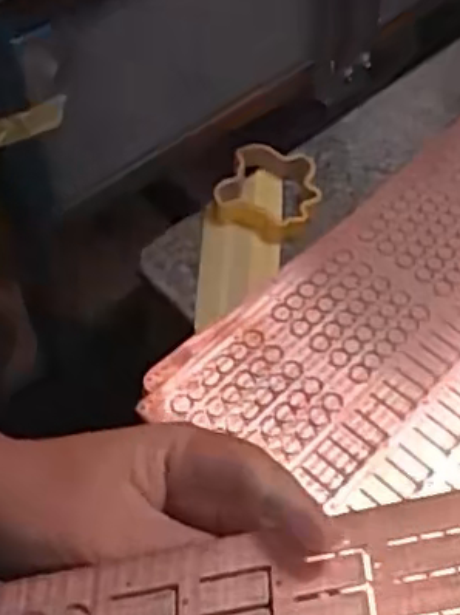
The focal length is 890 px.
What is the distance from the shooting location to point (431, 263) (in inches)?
20.75

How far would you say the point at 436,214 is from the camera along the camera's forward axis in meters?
0.545

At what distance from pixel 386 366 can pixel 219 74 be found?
213 millimetres

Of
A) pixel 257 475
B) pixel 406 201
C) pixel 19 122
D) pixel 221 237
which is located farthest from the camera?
pixel 221 237

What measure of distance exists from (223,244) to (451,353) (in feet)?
0.708

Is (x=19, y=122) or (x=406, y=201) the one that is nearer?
(x=19, y=122)

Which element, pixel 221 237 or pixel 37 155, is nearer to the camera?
pixel 37 155

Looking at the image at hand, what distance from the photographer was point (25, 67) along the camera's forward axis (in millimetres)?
466

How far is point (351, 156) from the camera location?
2.231 feet

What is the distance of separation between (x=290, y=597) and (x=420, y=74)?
0.569 metres

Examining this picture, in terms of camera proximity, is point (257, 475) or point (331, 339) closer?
point (257, 475)

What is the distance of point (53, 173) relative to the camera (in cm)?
50.6

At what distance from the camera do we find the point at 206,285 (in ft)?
2.136

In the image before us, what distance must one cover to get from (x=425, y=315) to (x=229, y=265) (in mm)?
188

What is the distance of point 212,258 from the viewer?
65.1cm

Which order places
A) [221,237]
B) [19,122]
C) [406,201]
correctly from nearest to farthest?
[19,122] < [406,201] < [221,237]

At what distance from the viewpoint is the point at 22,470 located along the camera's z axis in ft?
1.085

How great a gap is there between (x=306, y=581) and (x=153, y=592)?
50mm

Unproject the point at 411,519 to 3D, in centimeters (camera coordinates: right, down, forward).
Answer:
(5.4, 6.3, 26.2)

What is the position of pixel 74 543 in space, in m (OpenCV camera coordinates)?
(-0.051, 0.078, 0.302)

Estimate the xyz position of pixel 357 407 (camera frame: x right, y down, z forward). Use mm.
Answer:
(69, 54, 477)

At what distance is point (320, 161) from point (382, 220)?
15.3cm

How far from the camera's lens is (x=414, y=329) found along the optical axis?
505 mm
